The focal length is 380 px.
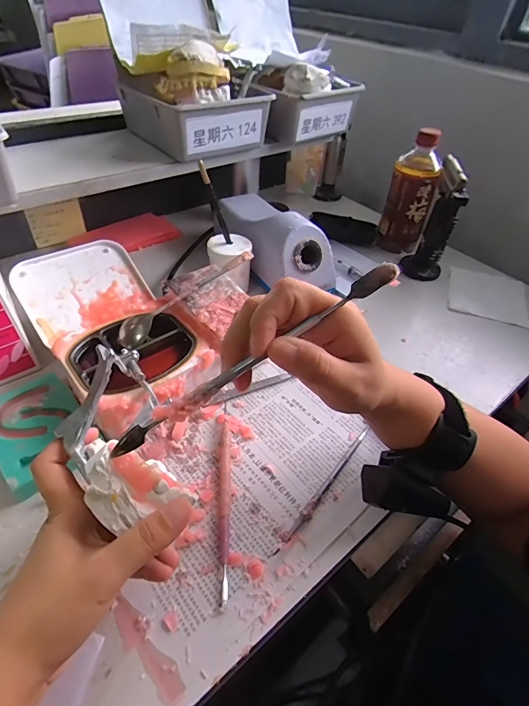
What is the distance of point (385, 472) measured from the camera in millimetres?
290

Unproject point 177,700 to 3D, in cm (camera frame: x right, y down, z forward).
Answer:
(-5.3, 21.0, 23.1)

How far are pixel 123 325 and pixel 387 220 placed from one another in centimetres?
45.0

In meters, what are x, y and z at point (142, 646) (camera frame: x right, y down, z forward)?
(-0.079, 0.190, 0.247)

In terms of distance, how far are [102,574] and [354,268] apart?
498 millimetres

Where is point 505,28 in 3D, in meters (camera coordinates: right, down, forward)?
(0.418, -0.563, 0.662)

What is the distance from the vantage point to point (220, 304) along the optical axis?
39.9cm

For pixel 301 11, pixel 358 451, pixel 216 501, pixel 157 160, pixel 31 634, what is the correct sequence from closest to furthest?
pixel 31 634 → pixel 216 501 → pixel 358 451 → pixel 157 160 → pixel 301 11

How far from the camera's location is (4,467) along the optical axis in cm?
30.8

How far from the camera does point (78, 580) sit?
0.19 meters

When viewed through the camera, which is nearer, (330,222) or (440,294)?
(440,294)

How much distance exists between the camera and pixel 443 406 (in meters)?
0.28

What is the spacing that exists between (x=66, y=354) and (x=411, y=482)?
1.039ft

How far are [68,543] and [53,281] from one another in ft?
0.99

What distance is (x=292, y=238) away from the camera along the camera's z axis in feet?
1.55

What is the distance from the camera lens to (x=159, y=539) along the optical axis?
0.664 feet

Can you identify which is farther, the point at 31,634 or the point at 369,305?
the point at 369,305

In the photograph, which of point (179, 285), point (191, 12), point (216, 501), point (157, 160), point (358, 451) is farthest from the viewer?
point (191, 12)

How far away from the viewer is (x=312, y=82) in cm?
52.8

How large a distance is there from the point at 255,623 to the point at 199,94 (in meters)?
0.54

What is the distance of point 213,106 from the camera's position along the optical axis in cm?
46.7

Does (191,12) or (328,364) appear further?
(191,12)

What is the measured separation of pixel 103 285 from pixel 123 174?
13.6 cm
